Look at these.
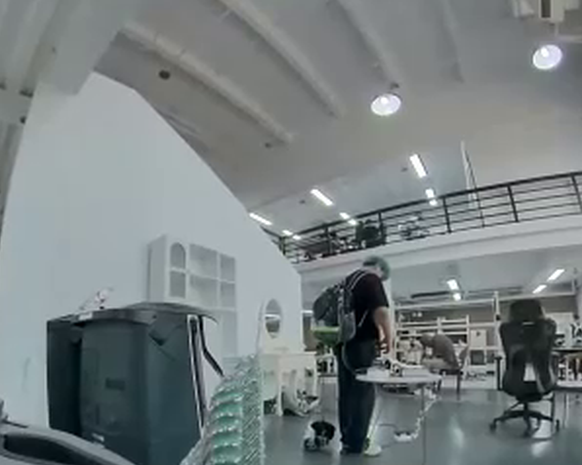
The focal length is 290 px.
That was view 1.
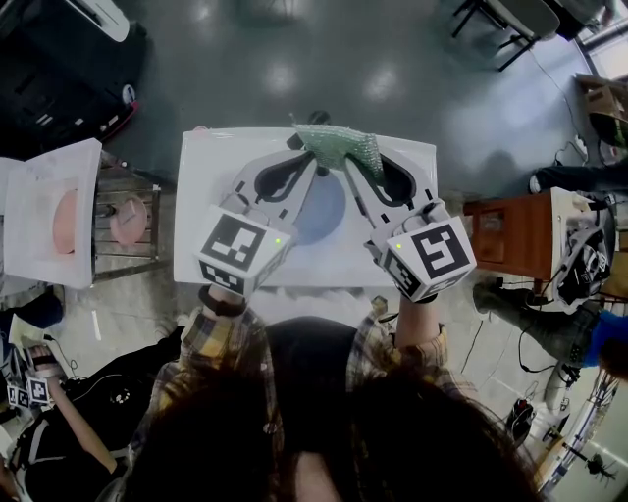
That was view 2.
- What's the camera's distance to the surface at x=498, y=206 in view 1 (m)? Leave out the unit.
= 5.02
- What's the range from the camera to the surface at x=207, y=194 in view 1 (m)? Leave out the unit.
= 3.41
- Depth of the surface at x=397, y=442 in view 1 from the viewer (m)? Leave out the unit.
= 1.94
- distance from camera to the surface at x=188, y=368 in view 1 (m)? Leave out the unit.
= 1.14
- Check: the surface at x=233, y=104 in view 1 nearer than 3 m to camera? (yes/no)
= No
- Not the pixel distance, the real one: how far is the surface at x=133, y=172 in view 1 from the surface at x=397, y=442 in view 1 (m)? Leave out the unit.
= 3.29
